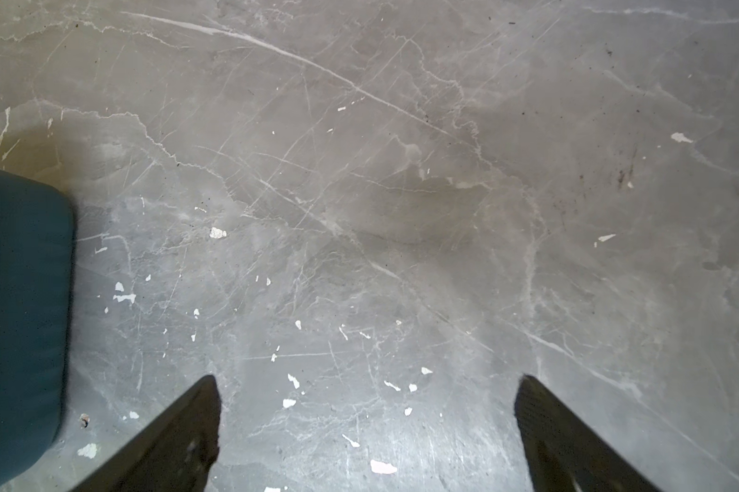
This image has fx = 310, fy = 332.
The distance from the fingertips to the teal storage box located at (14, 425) is 30 cm.
